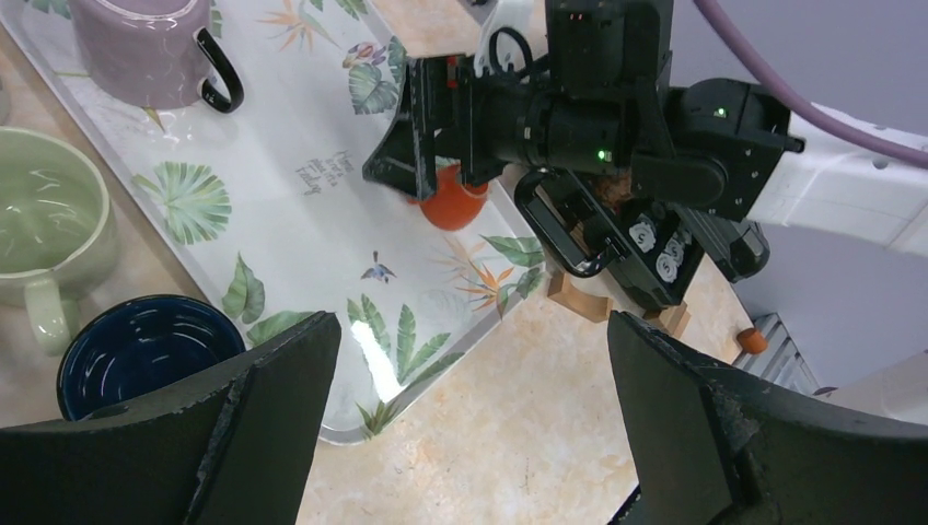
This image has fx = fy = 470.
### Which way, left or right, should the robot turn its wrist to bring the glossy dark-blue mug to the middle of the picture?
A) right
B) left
B

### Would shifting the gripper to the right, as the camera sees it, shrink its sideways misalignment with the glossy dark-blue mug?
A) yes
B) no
B

